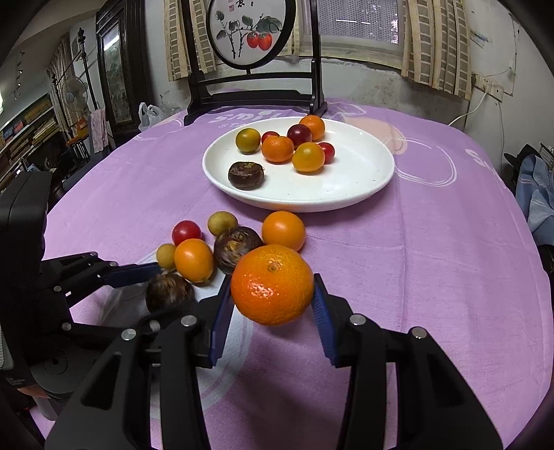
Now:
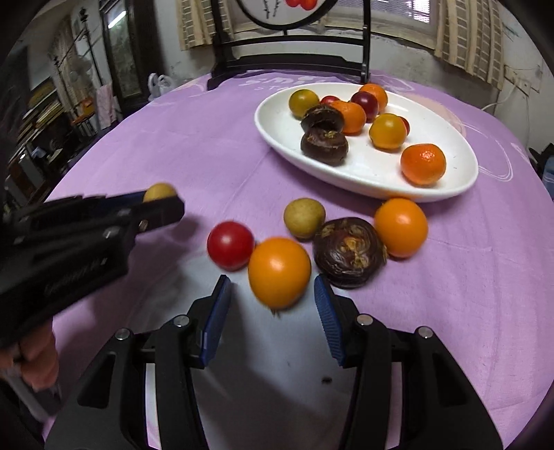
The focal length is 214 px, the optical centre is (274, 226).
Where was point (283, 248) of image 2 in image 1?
[194, 246]
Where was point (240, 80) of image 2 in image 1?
[212, 116]
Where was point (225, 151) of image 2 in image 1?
[183, 183]
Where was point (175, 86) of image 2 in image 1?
[161, 117]
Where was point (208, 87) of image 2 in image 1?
[185, 123]
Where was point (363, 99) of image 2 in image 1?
[296, 131]
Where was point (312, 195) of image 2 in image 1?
[235, 213]
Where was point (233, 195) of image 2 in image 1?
[182, 215]
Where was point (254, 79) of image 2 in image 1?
[222, 115]
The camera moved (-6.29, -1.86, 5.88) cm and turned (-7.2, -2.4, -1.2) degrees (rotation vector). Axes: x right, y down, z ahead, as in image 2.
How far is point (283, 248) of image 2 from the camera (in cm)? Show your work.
Match in image 1: (194, 246)
Lens distortion: small
Without the rotation = (194, 246) rotated by (7.2, 2.4, 1.2) degrees = (204, 217)
Shift in x = 204 − 283 = -79 px
Pixels from centre = 204 − 274 = -70 px
Depth = (focal length × move right − pixels from centre × move ahead) / shift = (214 × (-6.29) − (-70) × 5.88) / (-79) = (-1346.06 − (-411.6)) / (-79) = -934.46 / (-79) = 11.8 cm
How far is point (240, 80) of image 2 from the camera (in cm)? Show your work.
Match in image 1: (212, 116)
Lens distortion: too large to triangulate
Depth ≈ 40.5 cm
